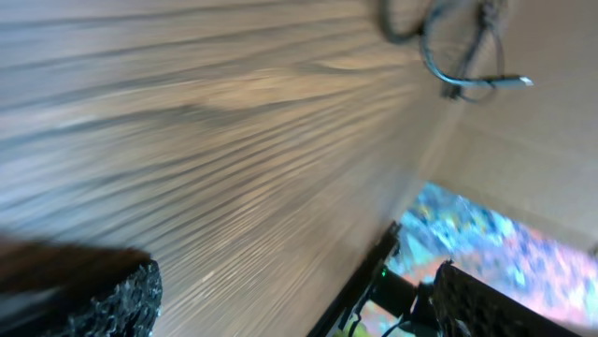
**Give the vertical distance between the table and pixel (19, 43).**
0 mm

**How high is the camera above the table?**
65 mm

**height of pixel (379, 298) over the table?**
50 mm

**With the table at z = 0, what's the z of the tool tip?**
39 mm

